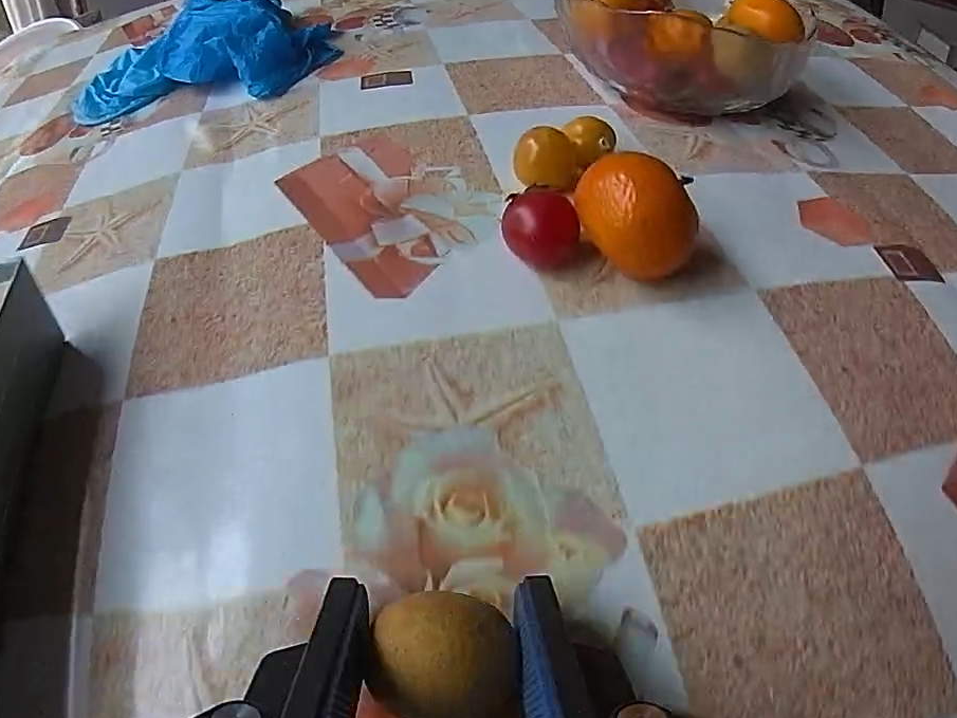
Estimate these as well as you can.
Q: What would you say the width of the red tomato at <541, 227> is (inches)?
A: approx. 0.9 inches
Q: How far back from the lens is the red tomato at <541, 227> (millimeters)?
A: approx. 177 millimeters
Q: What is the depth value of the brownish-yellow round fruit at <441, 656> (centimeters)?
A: approx. 9.9 centimeters
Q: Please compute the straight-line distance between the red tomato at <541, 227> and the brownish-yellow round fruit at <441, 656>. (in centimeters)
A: approx. 12.5 centimeters
